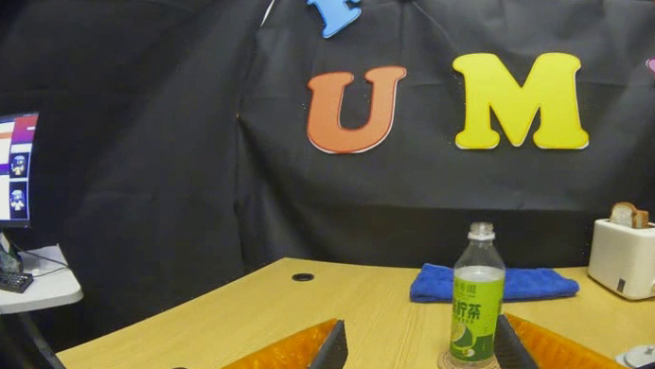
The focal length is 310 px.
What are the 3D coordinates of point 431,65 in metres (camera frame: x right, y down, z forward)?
(0.264, -0.380, 0.746)

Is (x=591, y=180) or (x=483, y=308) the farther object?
(x=591, y=180)

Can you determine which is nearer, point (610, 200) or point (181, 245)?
point (610, 200)

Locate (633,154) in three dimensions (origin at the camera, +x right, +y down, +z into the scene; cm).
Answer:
(74.7, -10.6, 46.3)

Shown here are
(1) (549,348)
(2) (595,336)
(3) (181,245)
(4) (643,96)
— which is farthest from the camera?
(3) (181,245)

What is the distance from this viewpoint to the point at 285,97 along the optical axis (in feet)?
3.101

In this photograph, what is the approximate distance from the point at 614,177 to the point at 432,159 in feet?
1.593

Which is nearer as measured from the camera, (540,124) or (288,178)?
(540,124)

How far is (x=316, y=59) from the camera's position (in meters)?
0.938

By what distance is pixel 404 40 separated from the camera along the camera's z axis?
801mm

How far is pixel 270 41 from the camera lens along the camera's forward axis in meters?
1.026

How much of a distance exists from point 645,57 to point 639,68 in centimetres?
7.0

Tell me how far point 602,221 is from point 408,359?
0.543 m

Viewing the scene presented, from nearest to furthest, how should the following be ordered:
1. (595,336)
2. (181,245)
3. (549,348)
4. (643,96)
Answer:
(549,348), (595,336), (643,96), (181,245)

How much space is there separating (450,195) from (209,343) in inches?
24.54

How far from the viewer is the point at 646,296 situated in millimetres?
282

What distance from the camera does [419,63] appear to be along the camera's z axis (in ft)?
2.509

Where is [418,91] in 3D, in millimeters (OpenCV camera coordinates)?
(231, -288, 752)

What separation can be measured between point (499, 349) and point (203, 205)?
0.908 meters

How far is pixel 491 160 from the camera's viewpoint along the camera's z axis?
643mm

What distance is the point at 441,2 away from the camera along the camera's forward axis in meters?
0.743

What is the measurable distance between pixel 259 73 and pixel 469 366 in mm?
1089

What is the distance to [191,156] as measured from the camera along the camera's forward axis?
877 mm
